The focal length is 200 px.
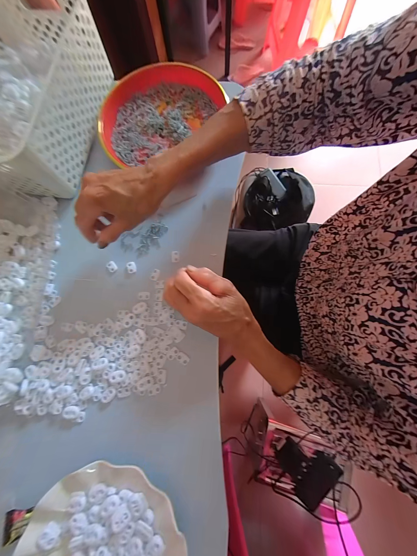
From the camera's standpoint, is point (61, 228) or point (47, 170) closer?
point (47, 170)

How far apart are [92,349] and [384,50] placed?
44.9cm

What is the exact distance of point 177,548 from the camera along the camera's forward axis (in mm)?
221

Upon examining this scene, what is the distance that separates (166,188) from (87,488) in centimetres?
37.4

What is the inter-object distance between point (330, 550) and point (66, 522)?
808 millimetres

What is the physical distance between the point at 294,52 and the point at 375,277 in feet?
5.629

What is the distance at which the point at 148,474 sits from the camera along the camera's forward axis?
243mm

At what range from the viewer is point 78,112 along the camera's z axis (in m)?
0.325

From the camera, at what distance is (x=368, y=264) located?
0.812 ft

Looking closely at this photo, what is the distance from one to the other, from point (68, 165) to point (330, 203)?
1264 millimetres

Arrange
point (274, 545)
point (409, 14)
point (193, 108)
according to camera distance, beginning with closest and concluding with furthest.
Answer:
point (409, 14), point (193, 108), point (274, 545)

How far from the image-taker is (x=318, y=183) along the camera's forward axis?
1.130m

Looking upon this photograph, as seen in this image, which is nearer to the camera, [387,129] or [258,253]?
[387,129]

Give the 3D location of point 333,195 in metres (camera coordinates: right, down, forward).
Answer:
(0.704, -0.465, 1.136)

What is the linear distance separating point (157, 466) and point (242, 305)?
0.227 m

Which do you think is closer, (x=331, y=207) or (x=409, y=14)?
(x=409, y=14)

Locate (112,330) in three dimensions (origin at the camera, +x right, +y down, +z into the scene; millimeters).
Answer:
(-143, 78, 301)

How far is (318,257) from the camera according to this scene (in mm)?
372

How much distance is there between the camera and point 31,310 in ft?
1.025

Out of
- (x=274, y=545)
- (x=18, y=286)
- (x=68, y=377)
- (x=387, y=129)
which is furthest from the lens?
(x=274, y=545)

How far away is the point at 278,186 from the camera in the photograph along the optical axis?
0.729 metres

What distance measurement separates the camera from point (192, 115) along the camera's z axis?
36.6cm

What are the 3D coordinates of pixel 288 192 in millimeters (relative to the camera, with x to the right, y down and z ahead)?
(276, -295, 696)
